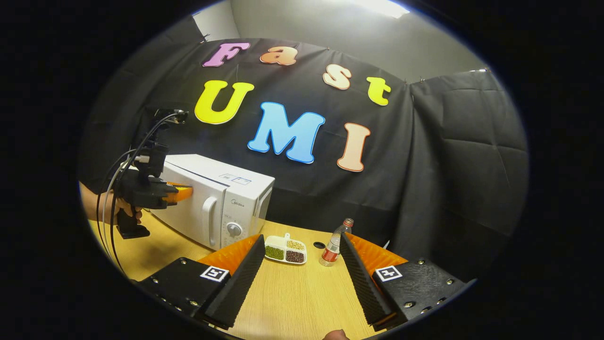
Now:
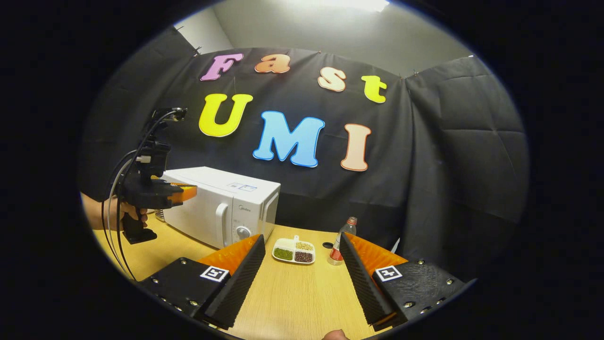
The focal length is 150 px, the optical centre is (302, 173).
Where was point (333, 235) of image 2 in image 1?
[326, 235]
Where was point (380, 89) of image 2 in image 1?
[384, 91]
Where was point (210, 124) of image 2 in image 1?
[206, 111]
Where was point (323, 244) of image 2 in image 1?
[314, 244]
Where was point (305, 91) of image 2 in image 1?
[308, 86]
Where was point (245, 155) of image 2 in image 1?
[239, 145]
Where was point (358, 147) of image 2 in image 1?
[356, 147]
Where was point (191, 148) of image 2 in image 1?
[183, 134]
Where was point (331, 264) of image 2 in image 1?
[323, 265]
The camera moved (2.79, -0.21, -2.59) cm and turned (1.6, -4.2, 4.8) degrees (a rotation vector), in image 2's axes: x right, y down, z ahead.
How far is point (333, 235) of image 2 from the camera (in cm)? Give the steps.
In image 1: (326, 235)
Lens distortion: too large to triangulate
Estimated depth: about 64.4 cm
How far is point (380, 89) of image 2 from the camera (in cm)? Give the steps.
In image 1: (384, 91)
Lens distortion: too large to triangulate
Estimated depth: about 77.5 cm
